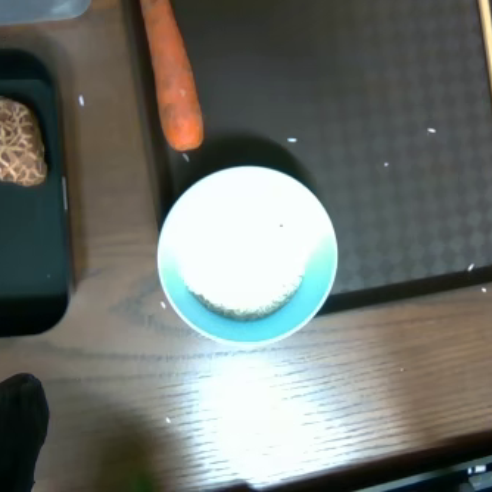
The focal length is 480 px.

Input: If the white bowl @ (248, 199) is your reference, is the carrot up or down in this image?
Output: up
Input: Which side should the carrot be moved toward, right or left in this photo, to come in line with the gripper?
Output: right
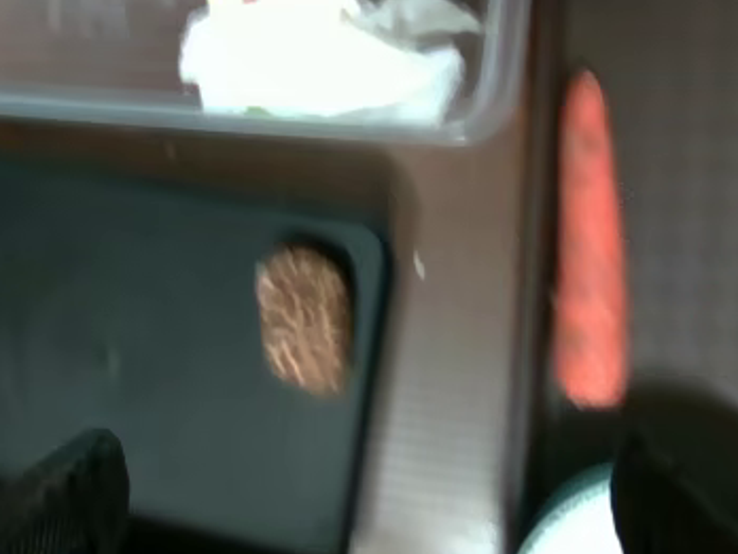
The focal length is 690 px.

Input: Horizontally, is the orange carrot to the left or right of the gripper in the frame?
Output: right
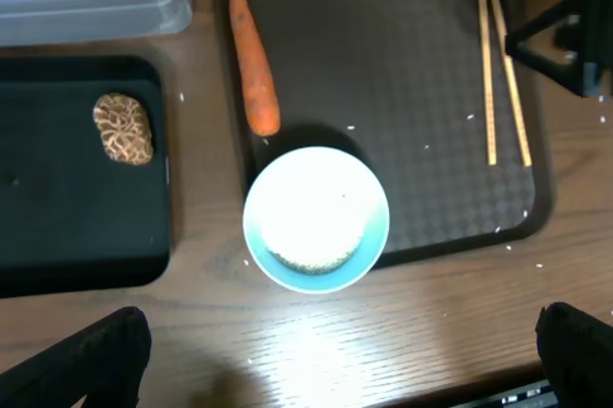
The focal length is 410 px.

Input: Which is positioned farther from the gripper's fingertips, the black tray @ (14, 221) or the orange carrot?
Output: black tray
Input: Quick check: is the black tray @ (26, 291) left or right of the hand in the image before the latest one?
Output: left
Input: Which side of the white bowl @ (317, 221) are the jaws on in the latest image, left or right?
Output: right
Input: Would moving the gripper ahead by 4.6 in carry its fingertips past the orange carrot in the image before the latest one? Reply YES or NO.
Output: NO
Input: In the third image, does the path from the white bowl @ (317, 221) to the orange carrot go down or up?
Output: up
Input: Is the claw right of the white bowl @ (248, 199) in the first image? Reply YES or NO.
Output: YES
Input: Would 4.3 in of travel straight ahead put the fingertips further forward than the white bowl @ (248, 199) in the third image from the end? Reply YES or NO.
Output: NO
